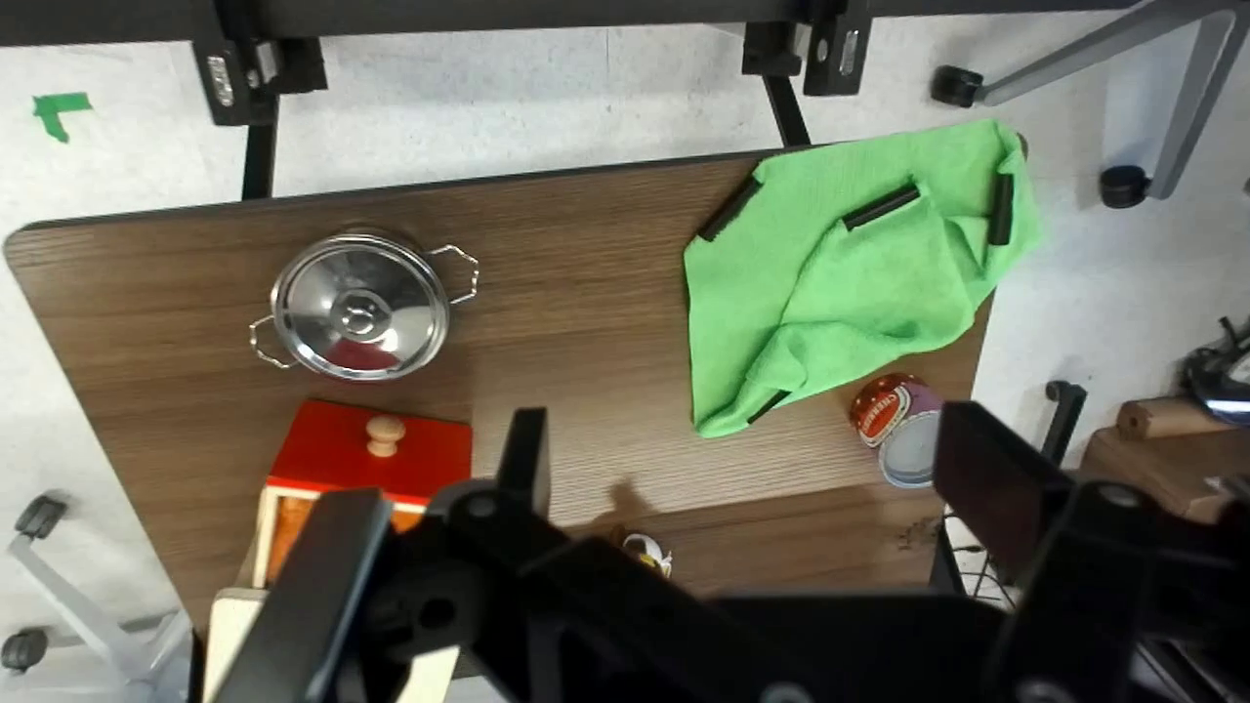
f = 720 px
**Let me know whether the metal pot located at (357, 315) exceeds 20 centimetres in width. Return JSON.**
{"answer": false}

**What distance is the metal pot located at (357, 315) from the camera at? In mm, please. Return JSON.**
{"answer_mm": 439}

